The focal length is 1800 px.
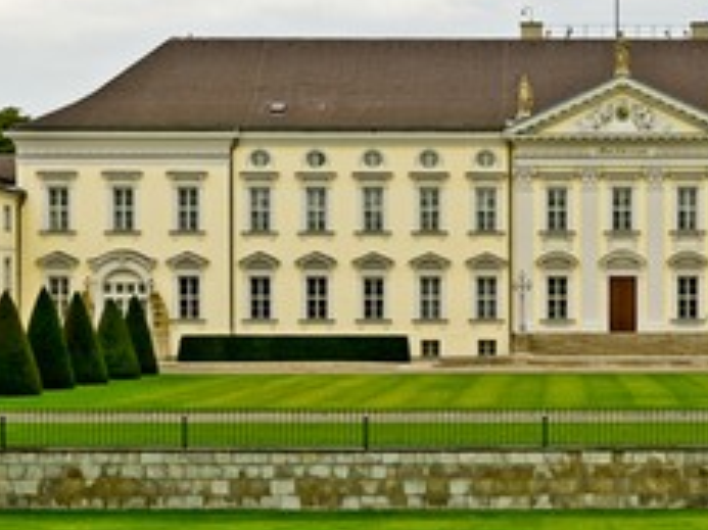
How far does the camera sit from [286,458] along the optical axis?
26.4 metres

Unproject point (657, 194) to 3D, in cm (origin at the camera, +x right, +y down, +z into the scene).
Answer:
(1112, -260, 6557)

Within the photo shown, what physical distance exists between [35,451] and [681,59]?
1842 inches

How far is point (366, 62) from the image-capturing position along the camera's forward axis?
69308 millimetres

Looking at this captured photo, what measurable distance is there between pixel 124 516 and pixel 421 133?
4190 cm

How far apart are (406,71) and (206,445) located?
4321 centimetres

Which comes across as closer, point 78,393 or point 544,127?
point 78,393

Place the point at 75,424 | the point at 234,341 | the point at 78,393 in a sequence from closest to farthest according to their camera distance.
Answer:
the point at 75,424, the point at 78,393, the point at 234,341

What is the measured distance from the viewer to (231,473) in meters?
26.5

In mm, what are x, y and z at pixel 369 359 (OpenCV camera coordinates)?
(557, 3297, 63050)

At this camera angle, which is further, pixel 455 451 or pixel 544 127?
pixel 544 127

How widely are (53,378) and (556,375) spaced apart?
571 inches

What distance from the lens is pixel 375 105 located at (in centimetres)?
6717

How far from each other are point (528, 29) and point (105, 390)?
3205 cm

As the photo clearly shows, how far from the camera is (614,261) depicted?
65.9 meters

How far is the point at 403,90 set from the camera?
223 ft

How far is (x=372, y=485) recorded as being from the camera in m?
26.2

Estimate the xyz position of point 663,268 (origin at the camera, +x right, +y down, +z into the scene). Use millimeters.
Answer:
(11391, 106, 65822)

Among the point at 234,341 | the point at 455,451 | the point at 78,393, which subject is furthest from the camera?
the point at 234,341

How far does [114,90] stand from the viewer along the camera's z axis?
227 ft

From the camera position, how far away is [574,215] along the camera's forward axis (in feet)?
217

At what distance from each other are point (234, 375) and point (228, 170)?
1473 cm

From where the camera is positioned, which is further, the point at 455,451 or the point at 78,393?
the point at 78,393
